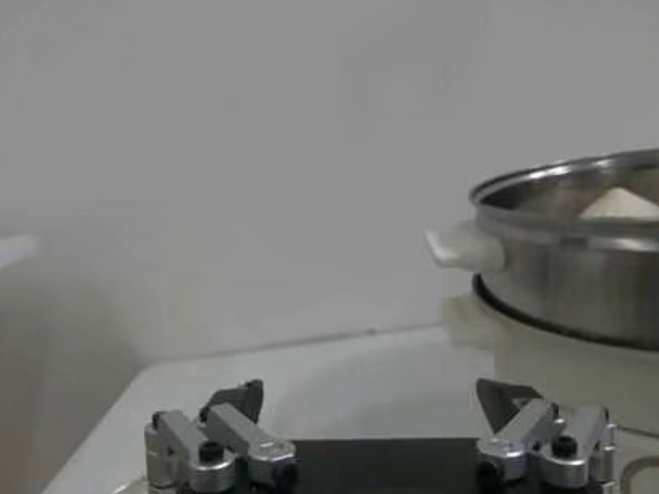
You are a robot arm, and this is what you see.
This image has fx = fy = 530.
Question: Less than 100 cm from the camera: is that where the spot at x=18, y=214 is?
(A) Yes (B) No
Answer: A

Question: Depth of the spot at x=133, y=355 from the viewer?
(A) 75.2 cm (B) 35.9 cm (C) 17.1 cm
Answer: A

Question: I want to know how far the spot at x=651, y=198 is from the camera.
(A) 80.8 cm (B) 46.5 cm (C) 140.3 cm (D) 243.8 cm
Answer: B

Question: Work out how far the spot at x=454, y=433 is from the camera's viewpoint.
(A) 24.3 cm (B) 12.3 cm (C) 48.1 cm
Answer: C

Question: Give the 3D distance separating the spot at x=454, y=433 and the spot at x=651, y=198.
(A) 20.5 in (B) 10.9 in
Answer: B

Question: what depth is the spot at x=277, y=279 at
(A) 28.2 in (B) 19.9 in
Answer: A

